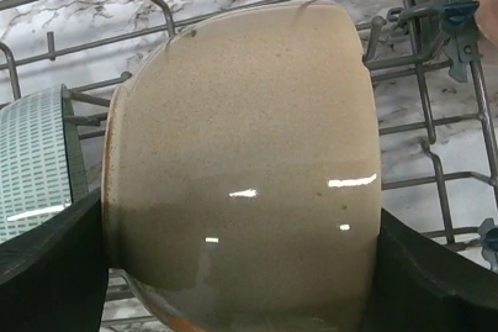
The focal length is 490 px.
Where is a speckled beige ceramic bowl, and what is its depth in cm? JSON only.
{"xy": [243, 200], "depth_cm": 9.6}
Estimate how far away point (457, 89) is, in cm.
28.9
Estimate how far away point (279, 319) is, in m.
0.101
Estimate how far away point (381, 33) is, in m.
0.298
